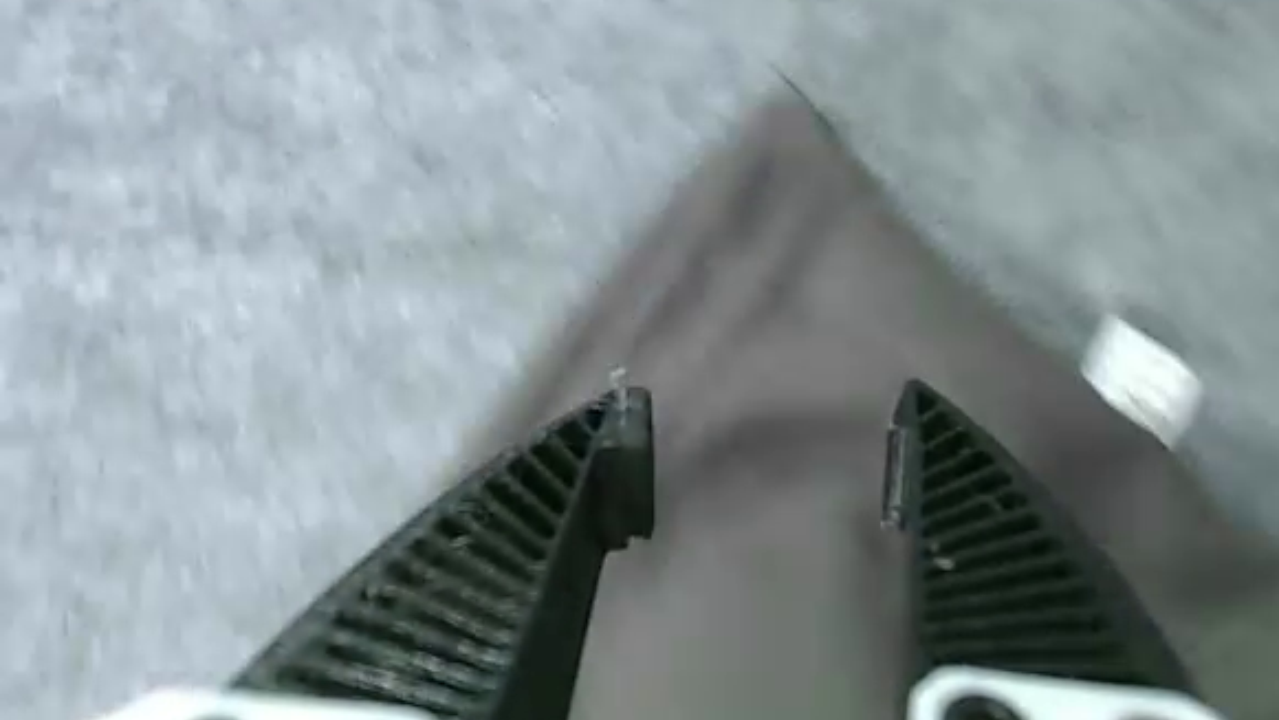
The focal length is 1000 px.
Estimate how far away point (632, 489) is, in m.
0.119
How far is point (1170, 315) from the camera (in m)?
0.166
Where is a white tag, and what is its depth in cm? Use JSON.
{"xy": [1141, 377], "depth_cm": 16.9}
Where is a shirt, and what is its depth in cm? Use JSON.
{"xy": [771, 293], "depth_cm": 16.9}
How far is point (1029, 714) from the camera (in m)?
0.073
